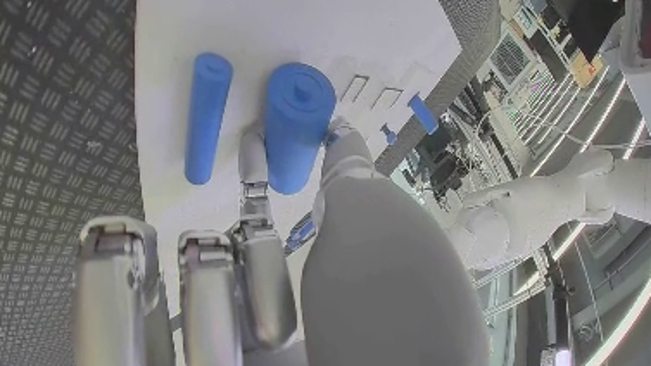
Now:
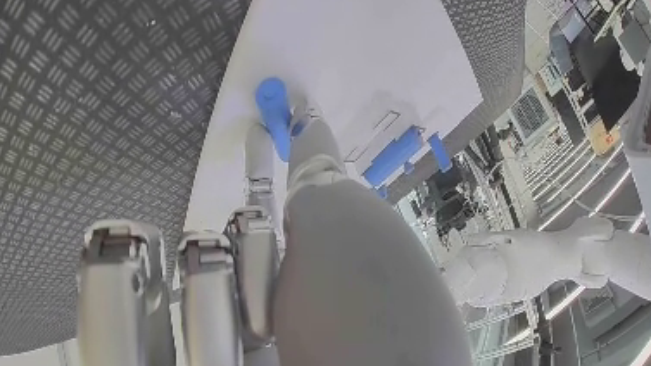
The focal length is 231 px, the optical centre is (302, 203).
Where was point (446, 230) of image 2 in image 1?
[443, 192]
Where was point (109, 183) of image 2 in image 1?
[56, 233]
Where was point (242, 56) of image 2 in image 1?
[153, 51]
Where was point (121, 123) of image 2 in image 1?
[46, 167]
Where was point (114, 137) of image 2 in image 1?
[44, 183]
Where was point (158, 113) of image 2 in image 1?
[80, 144]
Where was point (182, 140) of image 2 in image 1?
[117, 167]
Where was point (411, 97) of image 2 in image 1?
[382, 57]
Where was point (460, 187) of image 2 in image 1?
[450, 147]
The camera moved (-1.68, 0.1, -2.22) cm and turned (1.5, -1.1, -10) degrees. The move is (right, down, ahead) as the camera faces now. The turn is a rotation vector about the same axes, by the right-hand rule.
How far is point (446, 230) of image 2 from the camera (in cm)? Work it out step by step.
Same point in image 1: (443, 192)
Lens distortion: too large to triangulate
Depth by eye ≈ 175.0 cm
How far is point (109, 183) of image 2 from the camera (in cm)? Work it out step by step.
Same point in image 1: (56, 233)
Lens distortion: too large to triangulate
Depth by eye ≈ 10.3 cm
